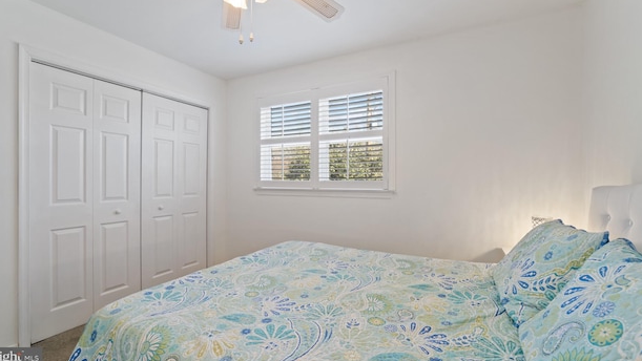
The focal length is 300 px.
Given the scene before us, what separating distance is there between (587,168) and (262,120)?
2968mm

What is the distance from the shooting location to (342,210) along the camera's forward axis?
3.04 metres

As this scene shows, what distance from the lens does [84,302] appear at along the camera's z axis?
2.43 meters

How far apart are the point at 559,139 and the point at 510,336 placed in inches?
72.1

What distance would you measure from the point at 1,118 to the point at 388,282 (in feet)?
8.75

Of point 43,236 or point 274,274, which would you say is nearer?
point 274,274

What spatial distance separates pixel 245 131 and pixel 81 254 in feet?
6.51

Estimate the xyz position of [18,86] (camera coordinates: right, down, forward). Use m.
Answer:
(-2.07, -0.64, 2.02)

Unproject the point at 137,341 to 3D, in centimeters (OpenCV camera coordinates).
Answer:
(-61, 54, 100)

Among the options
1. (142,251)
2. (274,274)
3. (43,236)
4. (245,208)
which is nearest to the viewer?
(274,274)

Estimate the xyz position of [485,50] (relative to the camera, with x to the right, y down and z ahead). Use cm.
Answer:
(133, -105, 243)

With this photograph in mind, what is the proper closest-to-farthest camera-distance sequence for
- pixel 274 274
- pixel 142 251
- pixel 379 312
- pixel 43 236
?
pixel 379 312, pixel 274 274, pixel 43 236, pixel 142 251

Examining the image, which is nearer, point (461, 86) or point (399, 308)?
point (399, 308)

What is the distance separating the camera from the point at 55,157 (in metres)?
2.23

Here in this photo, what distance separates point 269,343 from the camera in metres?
0.97

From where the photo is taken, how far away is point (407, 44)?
2.71 meters

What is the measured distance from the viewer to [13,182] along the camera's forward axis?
6.61 ft

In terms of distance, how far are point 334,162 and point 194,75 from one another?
1869mm

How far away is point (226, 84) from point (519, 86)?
311 cm

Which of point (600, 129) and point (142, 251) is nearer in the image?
point (600, 129)

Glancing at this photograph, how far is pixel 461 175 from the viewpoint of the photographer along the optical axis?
252cm

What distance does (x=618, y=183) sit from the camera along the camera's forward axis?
1.62 m

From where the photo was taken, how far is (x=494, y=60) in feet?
7.87
